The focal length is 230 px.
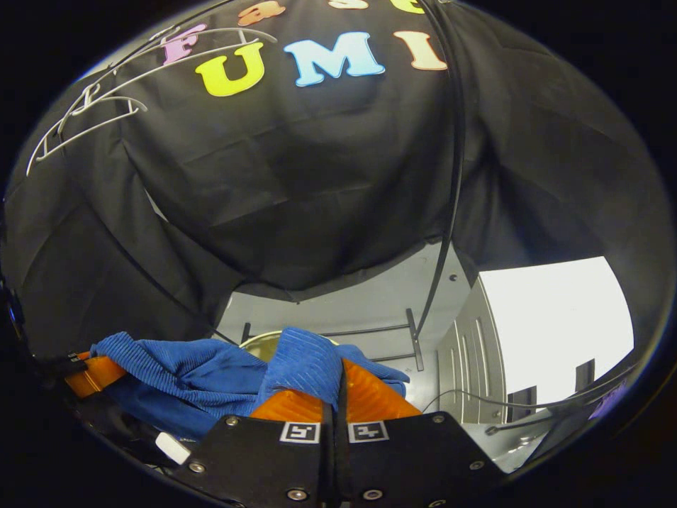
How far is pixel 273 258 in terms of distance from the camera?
1.156 metres

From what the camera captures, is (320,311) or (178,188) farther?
(320,311)

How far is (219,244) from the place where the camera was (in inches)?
42.42

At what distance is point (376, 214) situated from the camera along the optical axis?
101.3 centimetres

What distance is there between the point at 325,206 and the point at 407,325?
0.697 meters

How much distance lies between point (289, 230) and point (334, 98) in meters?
0.687

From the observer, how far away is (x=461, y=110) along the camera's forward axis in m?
0.233

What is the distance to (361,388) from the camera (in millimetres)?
96

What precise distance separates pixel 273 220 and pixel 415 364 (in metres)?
0.937

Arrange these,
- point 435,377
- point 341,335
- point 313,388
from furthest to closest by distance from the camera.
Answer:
point 341,335 > point 435,377 > point 313,388

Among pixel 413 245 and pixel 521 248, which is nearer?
pixel 521 248

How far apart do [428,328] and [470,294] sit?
49.9 centimetres

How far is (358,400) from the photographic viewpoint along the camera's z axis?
8.4 centimetres

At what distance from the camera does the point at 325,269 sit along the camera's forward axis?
1.239 metres

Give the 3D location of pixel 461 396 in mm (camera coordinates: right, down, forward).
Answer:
(325, 416, 414)

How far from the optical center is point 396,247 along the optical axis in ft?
3.902

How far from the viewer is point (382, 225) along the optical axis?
3.483 feet

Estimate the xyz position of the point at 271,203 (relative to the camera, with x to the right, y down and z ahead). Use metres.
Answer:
(-0.291, -0.253, 0.944)

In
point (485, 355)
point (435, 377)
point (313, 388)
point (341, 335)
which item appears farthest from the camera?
point (341, 335)

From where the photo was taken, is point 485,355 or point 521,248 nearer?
point 485,355

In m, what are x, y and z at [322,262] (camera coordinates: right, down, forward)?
(-0.082, 0.049, 1.202)

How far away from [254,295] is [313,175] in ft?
2.957

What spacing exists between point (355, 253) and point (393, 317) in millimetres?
415
